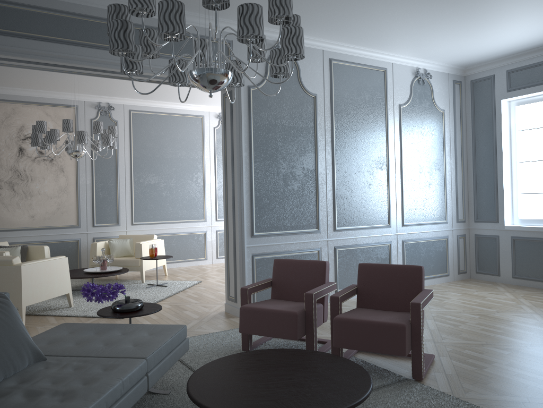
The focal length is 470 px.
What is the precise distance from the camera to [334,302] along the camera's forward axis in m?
3.02

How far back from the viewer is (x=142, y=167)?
7.59 m

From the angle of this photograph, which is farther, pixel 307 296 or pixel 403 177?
pixel 403 177

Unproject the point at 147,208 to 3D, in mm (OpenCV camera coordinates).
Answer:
(-2008, 206, 7624)

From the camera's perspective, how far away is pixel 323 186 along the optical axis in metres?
4.93

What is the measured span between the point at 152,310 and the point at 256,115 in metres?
2.20

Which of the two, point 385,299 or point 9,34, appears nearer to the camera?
point 385,299

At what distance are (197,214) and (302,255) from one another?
145 inches

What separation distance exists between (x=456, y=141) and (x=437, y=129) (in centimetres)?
36

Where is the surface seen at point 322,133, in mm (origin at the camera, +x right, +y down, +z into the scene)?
(538, -657, 4940)

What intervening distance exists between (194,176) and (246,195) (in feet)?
12.4

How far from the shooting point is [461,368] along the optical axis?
298 cm

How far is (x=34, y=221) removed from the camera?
266 inches

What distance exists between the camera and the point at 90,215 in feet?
23.5

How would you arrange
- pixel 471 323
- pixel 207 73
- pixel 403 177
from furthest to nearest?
1. pixel 403 177
2. pixel 471 323
3. pixel 207 73

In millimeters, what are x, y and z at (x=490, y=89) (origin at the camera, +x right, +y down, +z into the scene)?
(2746, -1332, 5903)

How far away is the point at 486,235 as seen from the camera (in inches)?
235

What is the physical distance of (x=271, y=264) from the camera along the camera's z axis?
15.0ft

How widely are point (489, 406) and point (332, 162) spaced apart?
2.98m

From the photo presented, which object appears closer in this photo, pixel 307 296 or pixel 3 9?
pixel 307 296

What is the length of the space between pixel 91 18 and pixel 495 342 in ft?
13.0

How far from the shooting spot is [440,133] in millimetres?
5932

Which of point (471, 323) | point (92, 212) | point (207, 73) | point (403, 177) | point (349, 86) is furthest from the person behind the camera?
point (92, 212)
